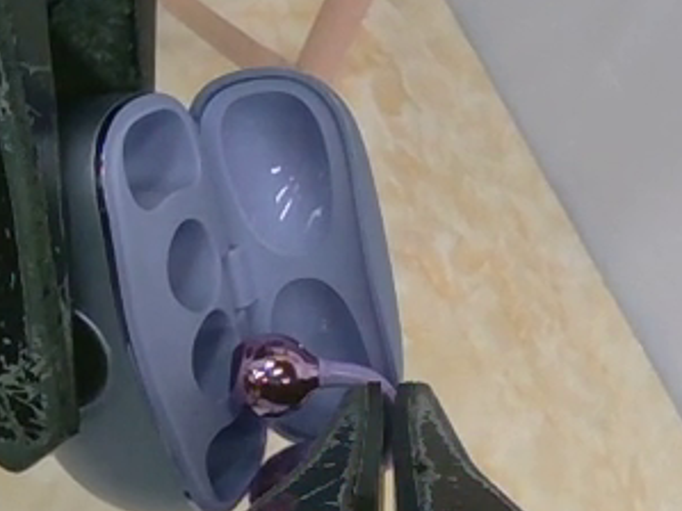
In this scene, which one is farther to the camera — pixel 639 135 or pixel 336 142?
pixel 639 135

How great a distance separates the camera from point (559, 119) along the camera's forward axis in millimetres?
573

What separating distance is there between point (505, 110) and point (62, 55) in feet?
1.514

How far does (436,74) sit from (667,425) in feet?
0.832

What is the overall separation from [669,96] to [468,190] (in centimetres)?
12.0

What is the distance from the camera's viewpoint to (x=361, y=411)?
0.417 ft

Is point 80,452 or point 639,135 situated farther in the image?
point 639,135

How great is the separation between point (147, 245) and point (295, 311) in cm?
2.8

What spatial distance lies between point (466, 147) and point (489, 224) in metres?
0.047

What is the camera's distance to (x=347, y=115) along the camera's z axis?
147 mm

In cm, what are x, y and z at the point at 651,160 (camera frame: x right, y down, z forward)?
(17.6, -5.3, 54.5)

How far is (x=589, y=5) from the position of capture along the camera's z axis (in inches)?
20.94

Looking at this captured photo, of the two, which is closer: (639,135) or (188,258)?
(188,258)

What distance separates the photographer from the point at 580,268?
1.921 ft

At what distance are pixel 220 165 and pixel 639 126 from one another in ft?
1.438

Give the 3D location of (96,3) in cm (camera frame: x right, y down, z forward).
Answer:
(-3.6, -3.8, 15.1)

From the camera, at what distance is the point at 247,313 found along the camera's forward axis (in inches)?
5.86

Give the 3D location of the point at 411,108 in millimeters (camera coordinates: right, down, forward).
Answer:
(40, -81, 544)

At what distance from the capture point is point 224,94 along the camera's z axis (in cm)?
14.7

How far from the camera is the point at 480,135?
57.0cm

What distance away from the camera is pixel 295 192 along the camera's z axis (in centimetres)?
15.1
